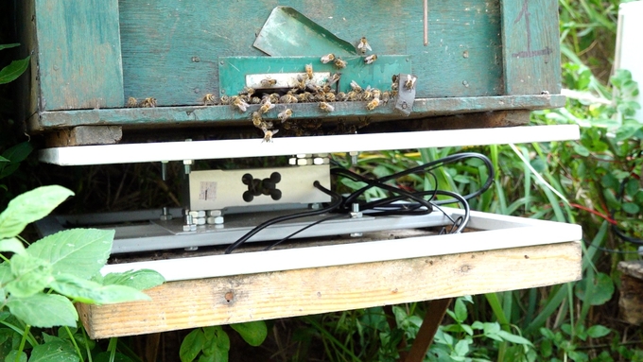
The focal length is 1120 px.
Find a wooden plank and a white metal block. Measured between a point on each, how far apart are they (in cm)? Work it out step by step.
Wooden plank: at (297, 110), depth ≈ 105.9 cm
White metal block: at (235, 188), depth ≈ 120.1 cm
Offset in the image plane ≈ 10.2 cm
Depth offset = 120.1 - 105.9 = 14.2 cm
Distance = sqrt(offset in the image plane^2 + depth offset^2) = sqrt(10.2^2 + 14.2^2) = 17.5 cm
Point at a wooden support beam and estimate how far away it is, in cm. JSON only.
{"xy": [331, 288], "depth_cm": 99.8}
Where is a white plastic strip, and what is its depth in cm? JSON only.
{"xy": [304, 144], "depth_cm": 100.7}
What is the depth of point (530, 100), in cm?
115.2
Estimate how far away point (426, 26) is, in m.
1.131
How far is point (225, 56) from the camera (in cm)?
107.6
